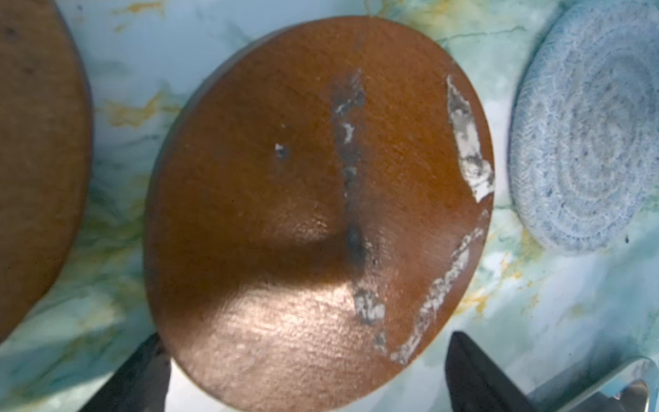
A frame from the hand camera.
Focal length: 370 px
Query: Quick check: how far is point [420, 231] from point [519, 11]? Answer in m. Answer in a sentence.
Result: Point [519, 11] lies at a distance from point [420, 231] of about 0.081 m.
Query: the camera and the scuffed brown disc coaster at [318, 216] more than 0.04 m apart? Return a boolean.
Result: true
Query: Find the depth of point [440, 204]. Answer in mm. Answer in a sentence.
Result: From where the picture was taken, point [440, 204] is about 117 mm away.
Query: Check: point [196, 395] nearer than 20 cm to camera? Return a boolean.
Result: true
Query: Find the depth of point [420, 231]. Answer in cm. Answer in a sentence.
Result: In camera coordinates, point [420, 231] has a depth of 11.6 cm.
